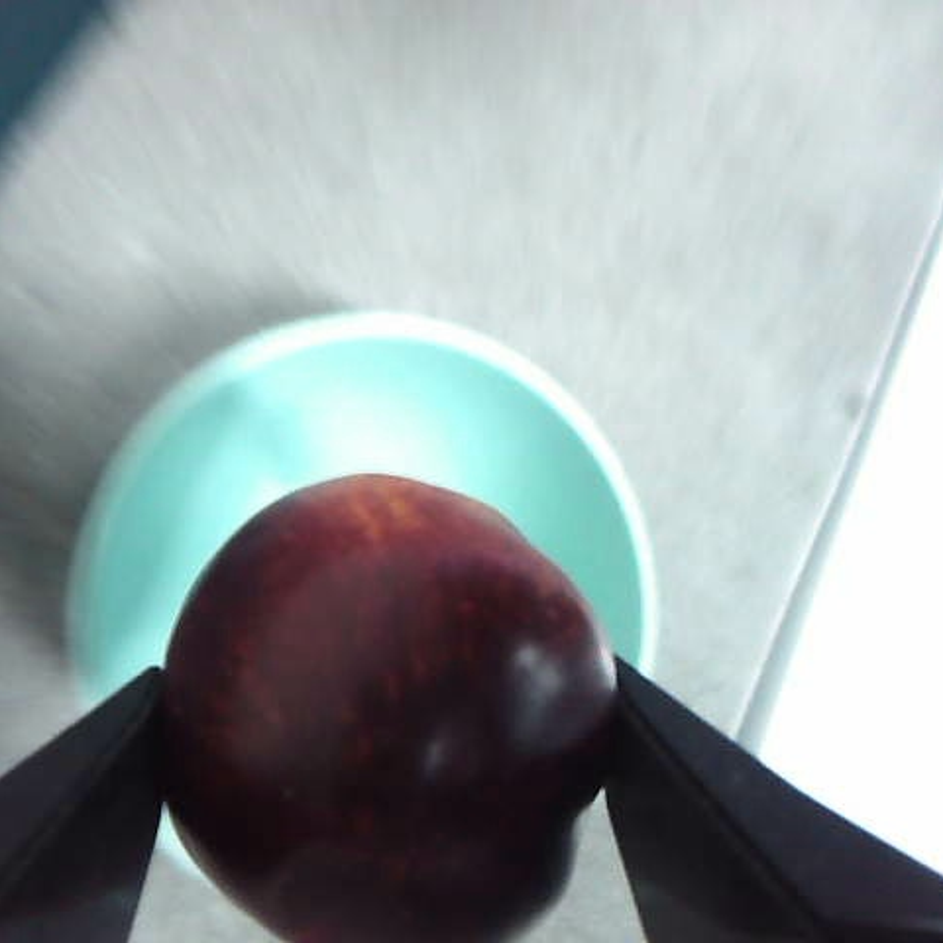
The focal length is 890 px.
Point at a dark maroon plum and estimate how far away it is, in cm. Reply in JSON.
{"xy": [388, 678], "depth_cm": 9.8}
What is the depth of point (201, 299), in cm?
23.6
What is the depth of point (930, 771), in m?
0.276
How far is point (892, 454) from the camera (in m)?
0.288
